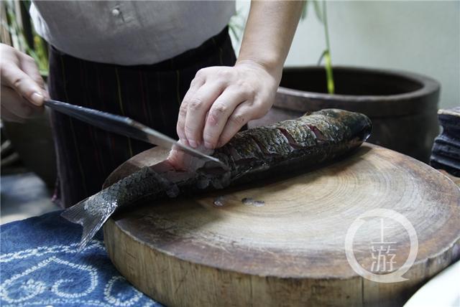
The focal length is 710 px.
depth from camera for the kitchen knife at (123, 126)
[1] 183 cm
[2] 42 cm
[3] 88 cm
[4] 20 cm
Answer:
[3] 88 cm
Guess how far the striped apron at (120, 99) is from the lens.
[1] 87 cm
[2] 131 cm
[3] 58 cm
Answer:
[2] 131 cm
